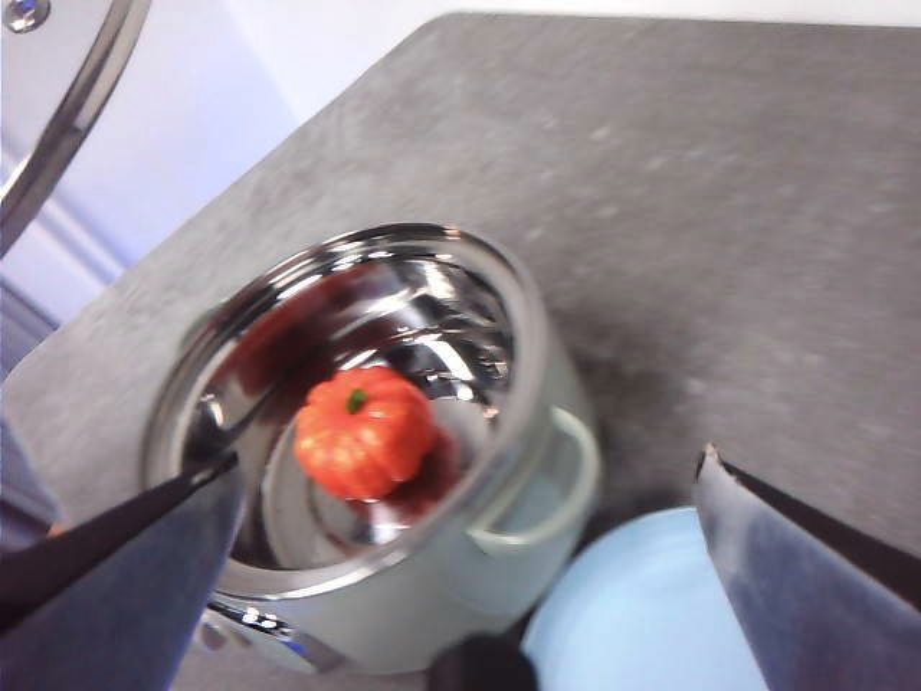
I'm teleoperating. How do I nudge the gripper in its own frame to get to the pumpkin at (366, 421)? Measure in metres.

You'd move 0.059 m left, 0.101 m down and 0.210 m forward.

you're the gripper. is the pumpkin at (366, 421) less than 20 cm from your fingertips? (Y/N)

N

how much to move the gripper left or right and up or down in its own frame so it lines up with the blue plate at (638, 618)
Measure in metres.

Shift 0.089 m right and 0.190 m down.

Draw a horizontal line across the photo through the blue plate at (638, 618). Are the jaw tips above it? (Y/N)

Y.

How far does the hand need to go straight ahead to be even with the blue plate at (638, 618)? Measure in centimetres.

Looks like 15.6 cm.

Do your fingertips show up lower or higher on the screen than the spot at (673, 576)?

The fingertips are higher in the image.

